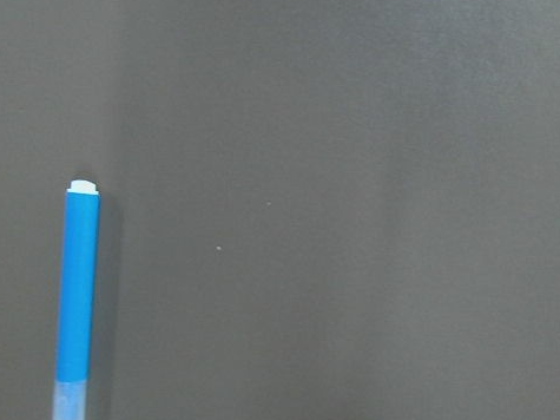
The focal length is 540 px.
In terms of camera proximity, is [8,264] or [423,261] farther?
[8,264]

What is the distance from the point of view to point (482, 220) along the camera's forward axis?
258mm

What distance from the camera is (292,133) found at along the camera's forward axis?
10.62 inches

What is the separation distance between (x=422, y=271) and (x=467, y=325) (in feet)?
0.107

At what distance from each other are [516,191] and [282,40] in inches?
5.33

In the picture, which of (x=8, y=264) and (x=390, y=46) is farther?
(x=8, y=264)

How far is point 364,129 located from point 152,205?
11.3cm

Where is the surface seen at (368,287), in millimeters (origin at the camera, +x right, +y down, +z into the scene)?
(43, 38, 263)

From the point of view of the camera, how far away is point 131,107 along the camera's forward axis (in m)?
0.280

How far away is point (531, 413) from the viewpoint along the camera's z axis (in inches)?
9.96

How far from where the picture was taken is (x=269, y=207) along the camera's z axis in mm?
270

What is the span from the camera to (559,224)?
0.254 m

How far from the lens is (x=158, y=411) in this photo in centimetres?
27.4

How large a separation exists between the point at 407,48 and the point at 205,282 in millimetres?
152

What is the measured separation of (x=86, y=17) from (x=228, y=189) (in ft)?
0.382

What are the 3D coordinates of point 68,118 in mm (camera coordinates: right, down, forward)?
(-109, -47, 284)

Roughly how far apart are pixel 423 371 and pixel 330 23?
17.6 cm

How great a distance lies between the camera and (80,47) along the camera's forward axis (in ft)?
0.932

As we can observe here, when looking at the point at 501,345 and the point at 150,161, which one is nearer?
the point at 501,345

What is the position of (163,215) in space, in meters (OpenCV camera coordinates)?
(-0.059, 0.003, 0.277)

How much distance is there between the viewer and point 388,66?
10.43 inches
